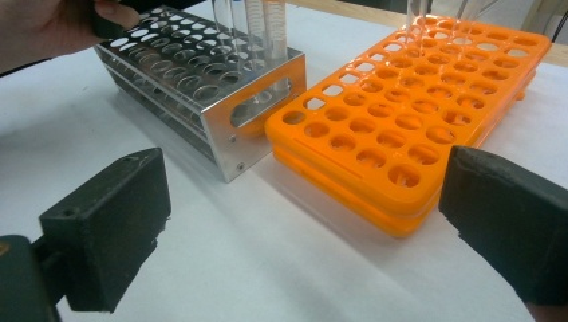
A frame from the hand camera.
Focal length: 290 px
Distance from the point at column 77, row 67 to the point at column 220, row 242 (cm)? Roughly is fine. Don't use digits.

Forty centimetres

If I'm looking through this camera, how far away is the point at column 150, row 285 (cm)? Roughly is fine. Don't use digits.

Nineteen centimetres

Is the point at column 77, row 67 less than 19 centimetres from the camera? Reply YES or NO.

NO

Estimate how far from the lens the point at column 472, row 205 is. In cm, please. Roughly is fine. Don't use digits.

Eight centimetres

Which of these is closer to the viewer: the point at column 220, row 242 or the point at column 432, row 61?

The point at column 220, row 242

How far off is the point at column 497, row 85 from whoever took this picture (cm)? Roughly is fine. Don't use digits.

Twenty-one centimetres

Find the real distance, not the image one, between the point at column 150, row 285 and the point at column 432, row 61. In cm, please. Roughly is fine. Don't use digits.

Twenty-eight centimetres

